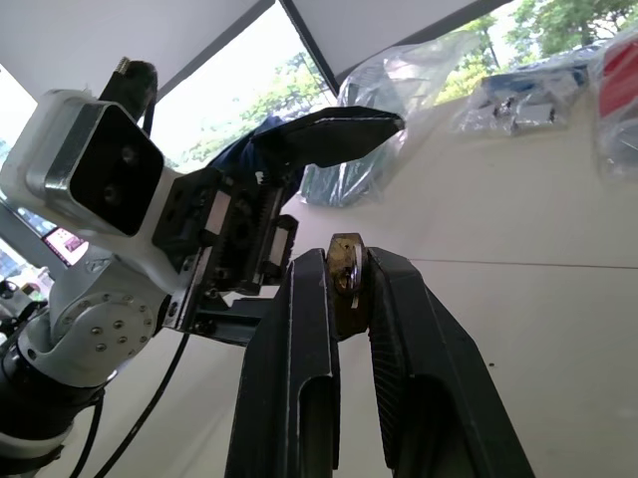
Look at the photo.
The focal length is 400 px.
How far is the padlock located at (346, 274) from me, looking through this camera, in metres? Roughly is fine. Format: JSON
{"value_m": 0.09}
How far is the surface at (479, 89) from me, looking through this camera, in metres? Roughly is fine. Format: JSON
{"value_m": 0.48}
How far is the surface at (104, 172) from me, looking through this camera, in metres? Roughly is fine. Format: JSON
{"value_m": 0.14}
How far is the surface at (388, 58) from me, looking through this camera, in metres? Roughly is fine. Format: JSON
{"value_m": 0.53}
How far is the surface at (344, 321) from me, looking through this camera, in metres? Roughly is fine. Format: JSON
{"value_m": 0.09}
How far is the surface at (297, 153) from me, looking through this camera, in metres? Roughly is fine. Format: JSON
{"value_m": 0.17}
